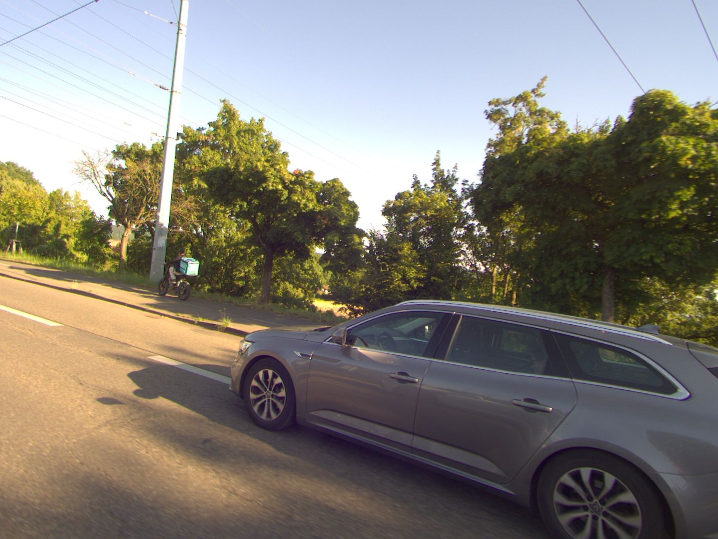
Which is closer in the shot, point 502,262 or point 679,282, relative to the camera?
point 679,282

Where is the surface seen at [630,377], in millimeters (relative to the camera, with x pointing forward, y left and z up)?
(2838, -1705, -656)

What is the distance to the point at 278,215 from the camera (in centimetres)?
1509

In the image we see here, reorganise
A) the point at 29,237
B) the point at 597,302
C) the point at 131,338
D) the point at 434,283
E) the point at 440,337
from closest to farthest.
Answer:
1. the point at 440,337
2. the point at 131,338
3. the point at 597,302
4. the point at 434,283
5. the point at 29,237

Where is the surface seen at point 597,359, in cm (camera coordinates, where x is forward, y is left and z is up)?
(318, -168, -61)

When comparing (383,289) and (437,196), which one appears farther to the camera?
(383,289)

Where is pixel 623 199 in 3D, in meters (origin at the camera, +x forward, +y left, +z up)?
(8.64, -4.99, 1.28)

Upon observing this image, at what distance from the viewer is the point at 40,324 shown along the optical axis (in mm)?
7837

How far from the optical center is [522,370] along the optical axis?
129 inches

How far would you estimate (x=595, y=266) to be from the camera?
9.51 metres

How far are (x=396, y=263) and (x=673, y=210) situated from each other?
1085 cm

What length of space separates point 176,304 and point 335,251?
493 centimetres

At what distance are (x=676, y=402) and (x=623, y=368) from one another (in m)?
0.32

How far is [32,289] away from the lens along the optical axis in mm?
12856

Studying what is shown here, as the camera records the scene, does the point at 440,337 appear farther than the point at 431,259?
No

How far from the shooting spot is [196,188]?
44.2ft

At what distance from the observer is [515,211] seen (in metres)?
11.9

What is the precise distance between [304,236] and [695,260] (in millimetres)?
9538

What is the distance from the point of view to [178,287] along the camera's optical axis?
14.3 m

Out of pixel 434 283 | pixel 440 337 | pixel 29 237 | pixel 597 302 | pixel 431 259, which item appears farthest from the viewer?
pixel 29 237

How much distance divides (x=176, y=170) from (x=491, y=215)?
15.6 meters

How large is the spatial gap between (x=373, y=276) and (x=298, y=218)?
487 cm

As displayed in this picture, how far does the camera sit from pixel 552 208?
9.40 metres
